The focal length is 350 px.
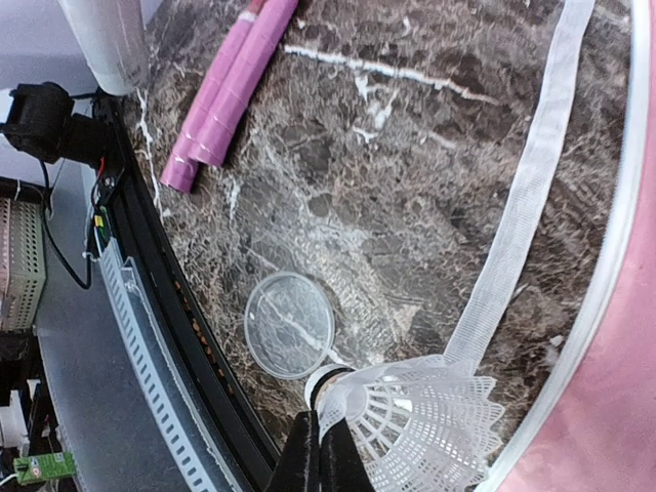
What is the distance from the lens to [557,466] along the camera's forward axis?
0.371 feet

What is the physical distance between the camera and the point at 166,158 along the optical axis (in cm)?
32.2

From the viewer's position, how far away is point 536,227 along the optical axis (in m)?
0.145

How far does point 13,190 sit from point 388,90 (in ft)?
2.361

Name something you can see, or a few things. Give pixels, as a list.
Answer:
- clear round lid (290, 324)
- white shuttlecock (410, 420)

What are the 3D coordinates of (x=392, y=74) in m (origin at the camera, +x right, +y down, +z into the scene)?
(0.046, -0.107, 0.198)

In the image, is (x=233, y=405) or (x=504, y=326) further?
(x=233, y=405)

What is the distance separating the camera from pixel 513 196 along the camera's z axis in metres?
0.152

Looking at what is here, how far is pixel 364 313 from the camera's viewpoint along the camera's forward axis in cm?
19.0

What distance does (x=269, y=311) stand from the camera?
0.226 meters

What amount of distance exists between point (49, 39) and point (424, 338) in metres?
0.663

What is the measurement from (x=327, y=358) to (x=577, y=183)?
0.542 feet

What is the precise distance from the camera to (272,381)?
21.8cm

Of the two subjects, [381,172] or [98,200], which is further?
[98,200]

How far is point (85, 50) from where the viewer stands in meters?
0.247

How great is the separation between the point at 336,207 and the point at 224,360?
13.8 centimetres

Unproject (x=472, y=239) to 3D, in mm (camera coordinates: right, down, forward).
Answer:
(76, -4, 163)

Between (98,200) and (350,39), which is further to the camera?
(98,200)
